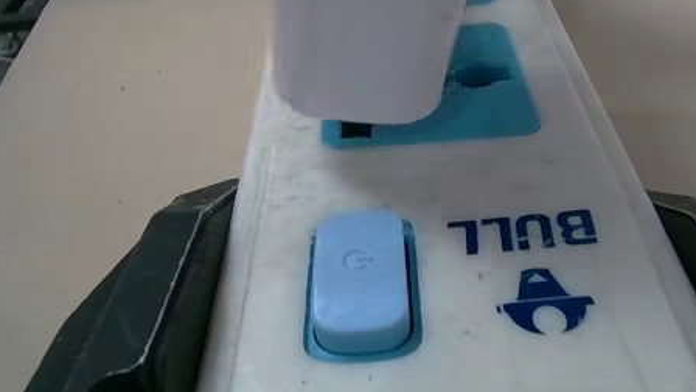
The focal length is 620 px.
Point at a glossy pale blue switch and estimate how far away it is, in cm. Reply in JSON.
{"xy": [358, 277], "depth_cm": 6.8}
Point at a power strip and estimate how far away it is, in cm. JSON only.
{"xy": [547, 287], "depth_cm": 6.8}
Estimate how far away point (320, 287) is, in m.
0.07
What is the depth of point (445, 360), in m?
0.06
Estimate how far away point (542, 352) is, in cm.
6.2
